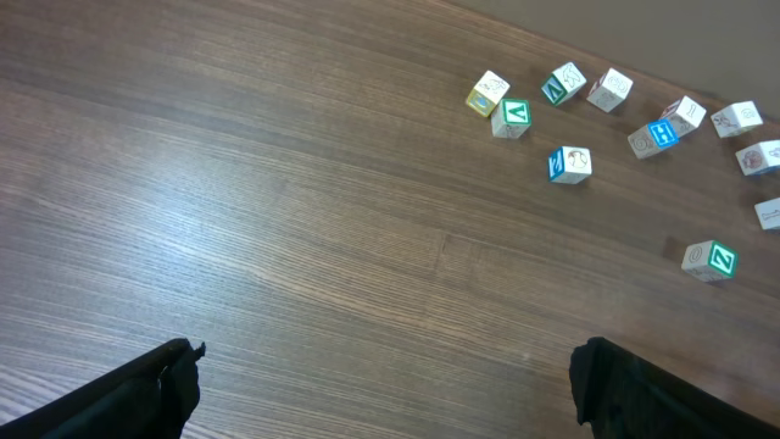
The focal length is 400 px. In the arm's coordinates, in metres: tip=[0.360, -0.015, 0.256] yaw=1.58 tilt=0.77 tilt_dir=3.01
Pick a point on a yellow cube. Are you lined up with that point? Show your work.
Yellow cube: pixel (485, 95)
Spot straight below the gripper: (345, 350)
Error right in the image ≈ 0.135 m
Error up in the image ≈ 0.258 m
Image right, in the arm's axes = (cos(yaw), sin(yaw)) = (cos(1.58), sin(1.58)) = (-0.009, 1.000)
Image up, in the arm's axes = (-sin(yaw), cos(yaw)) = (-1.000, -0.009)
Move = error right × image right + error up × image up = 0.135 × (-0.009, 1.000) + 0.258 × (-1.000, -0.009) = (-0.259, 0.133) m
Goal = tip + move = (0.360, -0.015) + (-0.259, 0.133) = (0.101, 0.118) m
Distance to move = √((-0.259)² + 0.133²) = 0.291 m
Lined up (within 0.02 m)? 0.291 ≥ 0.02, so no
